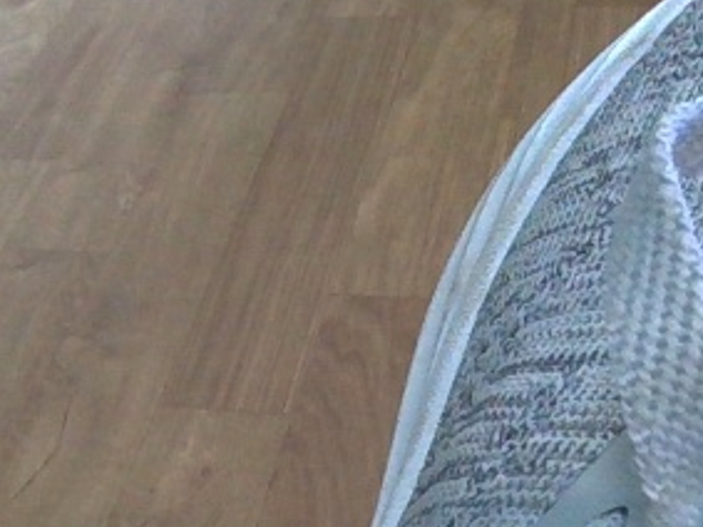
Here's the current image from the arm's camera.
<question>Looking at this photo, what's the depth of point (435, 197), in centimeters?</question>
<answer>85.9 centimeters</answer>
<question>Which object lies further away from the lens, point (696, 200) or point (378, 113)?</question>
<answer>point (378, 113)</answer>
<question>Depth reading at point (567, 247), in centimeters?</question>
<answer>11.5 centimeters</answer>
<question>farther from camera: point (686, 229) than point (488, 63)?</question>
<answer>nope</answer>
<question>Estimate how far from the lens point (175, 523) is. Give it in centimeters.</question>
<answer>65.3 centimeters</answer>
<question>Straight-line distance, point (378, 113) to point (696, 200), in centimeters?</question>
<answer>86.7 centimeters</answer>
